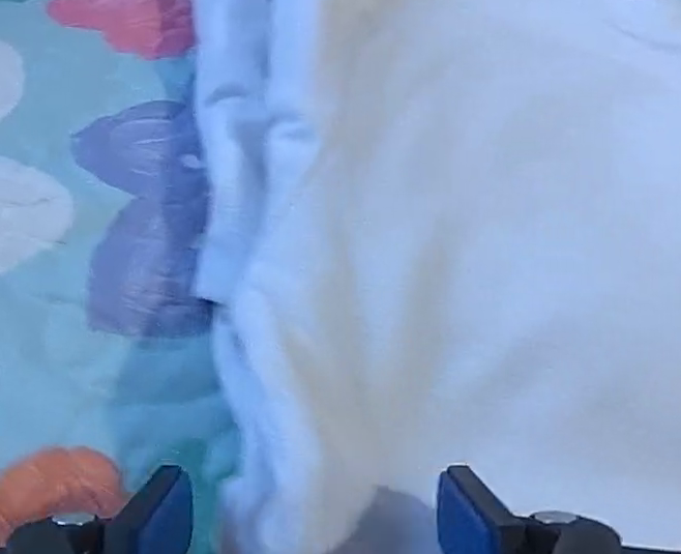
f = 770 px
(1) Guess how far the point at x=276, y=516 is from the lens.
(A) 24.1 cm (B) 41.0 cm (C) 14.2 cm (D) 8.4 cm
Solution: C
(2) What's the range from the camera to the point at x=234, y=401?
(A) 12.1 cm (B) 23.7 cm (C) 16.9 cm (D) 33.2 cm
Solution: C
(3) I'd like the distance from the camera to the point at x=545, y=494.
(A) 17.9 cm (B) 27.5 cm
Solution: A
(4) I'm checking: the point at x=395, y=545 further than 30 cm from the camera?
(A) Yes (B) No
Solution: B
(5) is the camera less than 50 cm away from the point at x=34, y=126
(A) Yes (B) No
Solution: A
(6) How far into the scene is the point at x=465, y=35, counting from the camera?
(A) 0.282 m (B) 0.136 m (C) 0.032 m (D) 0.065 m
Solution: A
